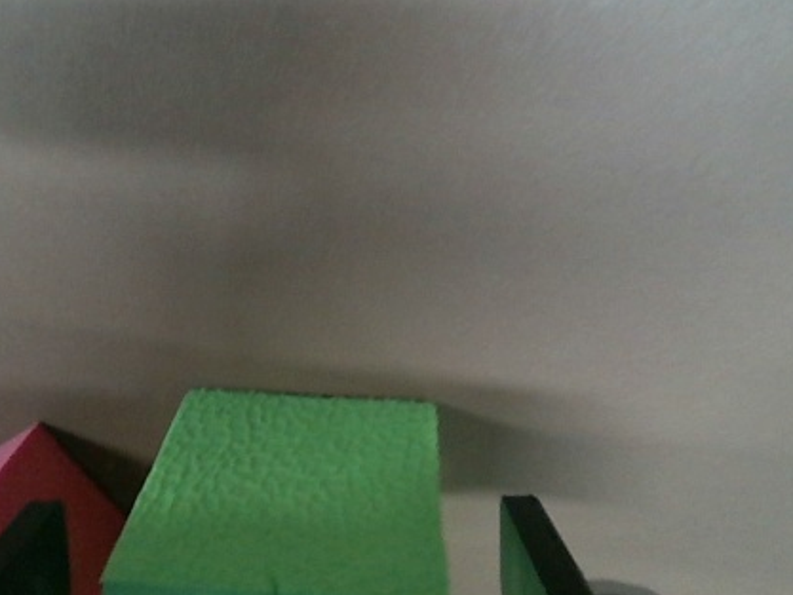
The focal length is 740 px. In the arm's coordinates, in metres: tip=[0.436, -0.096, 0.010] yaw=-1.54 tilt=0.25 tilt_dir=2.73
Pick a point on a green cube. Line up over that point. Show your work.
Green cube: at (284, 514)
Going straight down, the gripper lands at: (284, 506)
Error right in the picture ≈ 0.005 m
Error up in the picture ≈ 0.021 m
Picture right, in the arm's axes = (cos(yaw), sin(yaw)) = (cos(-1.54), sin(-1.54)) = (0.031, -1.000)
Picture up, in the arm's axes = (-sin(yaw), cos(yaw)) = (1.000, 0.031)
Move = error right × picture right + error up × picture up = 0.005 × (0.031, -1.000) + 0.021 × (1.000, 0.031) = (0.021, -0.004) m
New position = tip + move = (0.436, -0.096) + (0.021, -0.004) = (0.457, -0.100) m
Length of the move = √(0.021² + (-0.004)²) = 0.021 m
Lined up to begin with (within 0.02 m)? 0.021 ≥ 0.02, so no
